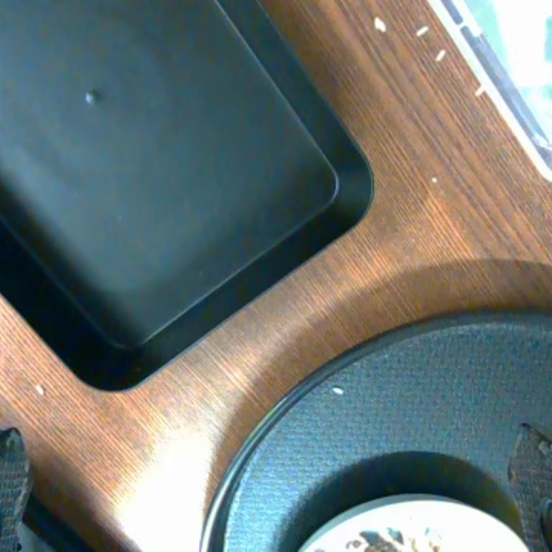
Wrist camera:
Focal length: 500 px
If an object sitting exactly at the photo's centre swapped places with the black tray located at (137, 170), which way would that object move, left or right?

left

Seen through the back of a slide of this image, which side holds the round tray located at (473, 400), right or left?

left

